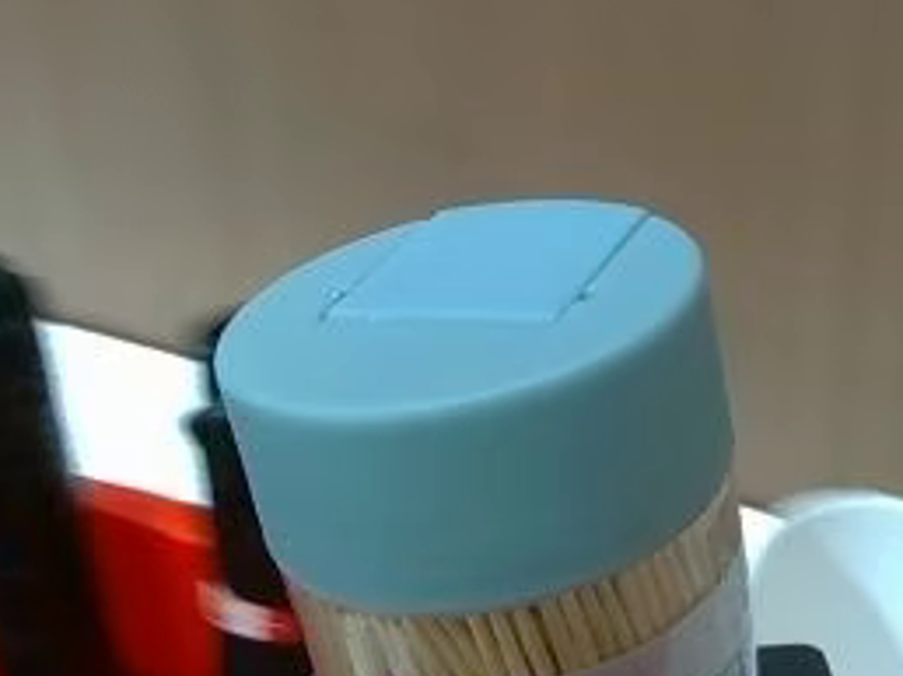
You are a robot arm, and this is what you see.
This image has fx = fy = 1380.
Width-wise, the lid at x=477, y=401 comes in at 42 mm.
